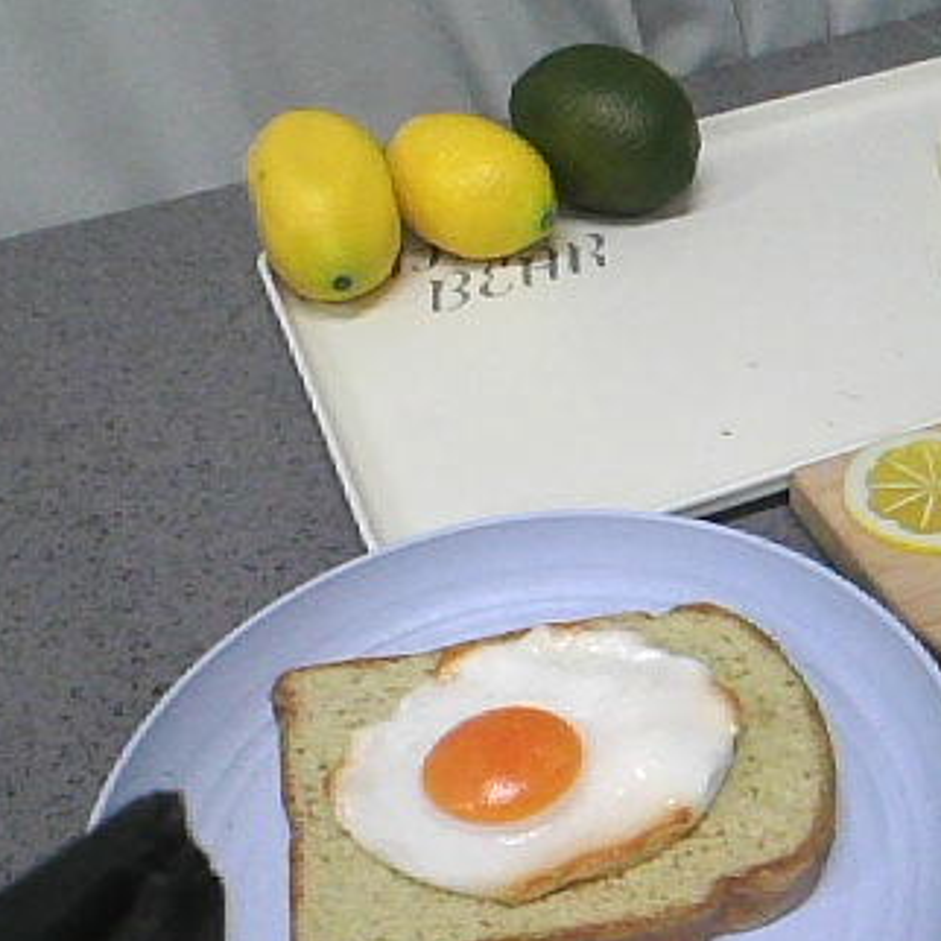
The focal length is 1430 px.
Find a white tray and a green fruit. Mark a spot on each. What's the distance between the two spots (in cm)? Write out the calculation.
White tray: at (664, 360), depth ≈ 54.9 cm
Green fruit: at (600, 109), depth ≈ 59.7 cm
Gap in the image plane ≈ 11.4 cm
Depth gap = 59.7 - 54.9 = 4.8 cm
Total distance = √(gap in the image plane² + depth gap²) = √(11.4² + 4.8²) = 12.4 cm
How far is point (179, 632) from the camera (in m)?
0.465
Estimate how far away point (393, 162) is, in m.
0.599
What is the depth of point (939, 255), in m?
0.586
